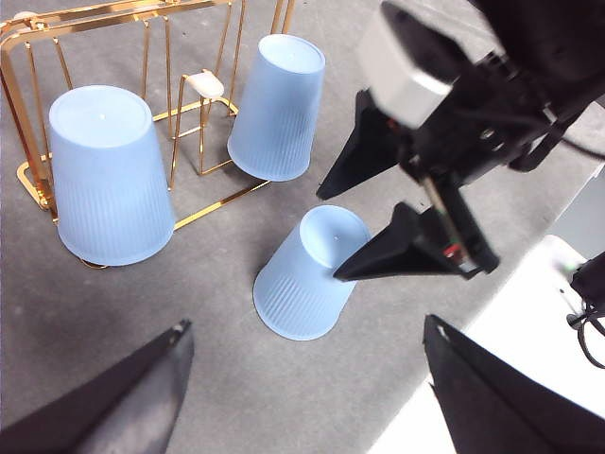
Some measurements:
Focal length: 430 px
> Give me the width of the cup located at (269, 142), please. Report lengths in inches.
2.6 inches
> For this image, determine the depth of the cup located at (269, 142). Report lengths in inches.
14.8 inches
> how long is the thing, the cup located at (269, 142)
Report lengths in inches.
4.9 inches
